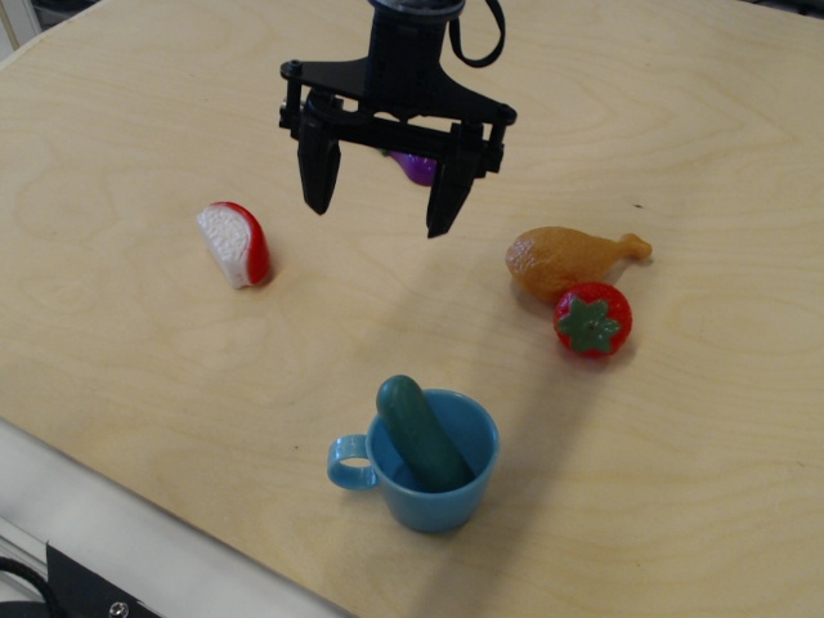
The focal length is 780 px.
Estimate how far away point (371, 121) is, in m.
0.353
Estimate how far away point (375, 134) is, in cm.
35.1
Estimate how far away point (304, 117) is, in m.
0.341
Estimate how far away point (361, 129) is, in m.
0.350
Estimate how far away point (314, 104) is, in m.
0.344
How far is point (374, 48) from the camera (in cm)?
31.6
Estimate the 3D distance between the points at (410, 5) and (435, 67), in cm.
3.0
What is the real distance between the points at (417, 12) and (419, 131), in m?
0.067
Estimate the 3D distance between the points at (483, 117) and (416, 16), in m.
0.057
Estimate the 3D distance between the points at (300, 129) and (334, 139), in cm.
1.5
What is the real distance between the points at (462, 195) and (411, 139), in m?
0.034
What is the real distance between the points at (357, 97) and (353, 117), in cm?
2.0
